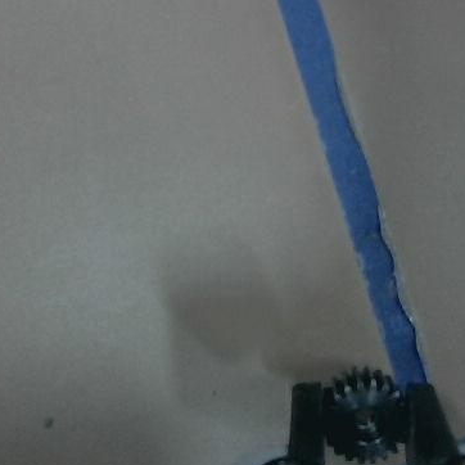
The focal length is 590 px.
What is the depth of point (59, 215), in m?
0.17
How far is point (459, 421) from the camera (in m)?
0.19
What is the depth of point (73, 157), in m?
0.17
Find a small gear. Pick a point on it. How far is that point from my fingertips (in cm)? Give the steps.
Where the fingertips would meet: pixel (362, 420), depth ≈ 16.0 cm
Small gear: pixel (362, 401), depth ≈ 16.3 cm
Ahead = object depth - fingertip depth = 16.3 - 16.0 = 0.3 cm
Right of the fingertips ≈ 0.0 cm
Down from the fingertips ≈ -0.4 cm
Distance = √(ahead² + right² + down²) = √(0.3² + 0.0² + (-0.4)²) = 0.5 cm
